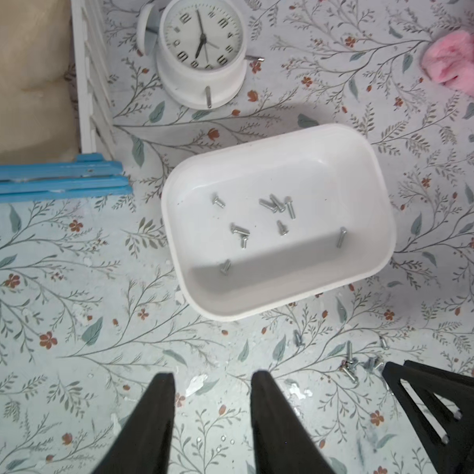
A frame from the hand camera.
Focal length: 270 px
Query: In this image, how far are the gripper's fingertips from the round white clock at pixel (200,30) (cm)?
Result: 33.9 cm.
